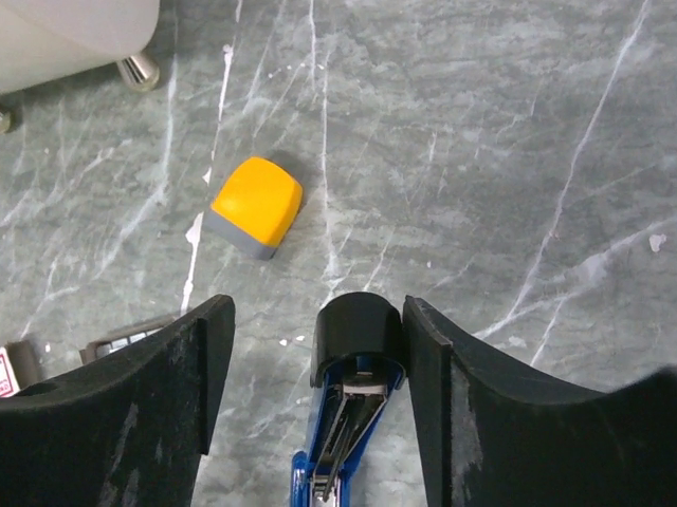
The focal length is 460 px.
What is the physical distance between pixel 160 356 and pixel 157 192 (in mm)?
233

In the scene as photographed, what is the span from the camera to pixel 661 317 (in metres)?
0.232

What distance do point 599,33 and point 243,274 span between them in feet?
0.802

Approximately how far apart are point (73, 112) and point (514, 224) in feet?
1.012

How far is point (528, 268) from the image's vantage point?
248 millimetres

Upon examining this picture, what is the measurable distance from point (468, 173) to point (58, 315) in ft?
0.942

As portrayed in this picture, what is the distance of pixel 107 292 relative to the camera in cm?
30.8

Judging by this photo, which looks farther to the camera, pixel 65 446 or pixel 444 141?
pixel 444 141

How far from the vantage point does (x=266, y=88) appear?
0.958 ft

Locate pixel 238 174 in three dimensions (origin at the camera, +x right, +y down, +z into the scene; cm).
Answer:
(-5.9, -4.6, 26.9)

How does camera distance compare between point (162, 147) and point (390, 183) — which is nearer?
point (390, 183)

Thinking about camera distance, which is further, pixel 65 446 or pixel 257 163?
pixel 257 163

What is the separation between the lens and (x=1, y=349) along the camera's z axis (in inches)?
11.98

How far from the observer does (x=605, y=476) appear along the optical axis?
0.158ft

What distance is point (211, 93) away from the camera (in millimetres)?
301

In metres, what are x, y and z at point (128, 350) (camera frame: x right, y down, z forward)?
(-0.046, 0.021, 0.101)

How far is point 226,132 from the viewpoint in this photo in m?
0.296
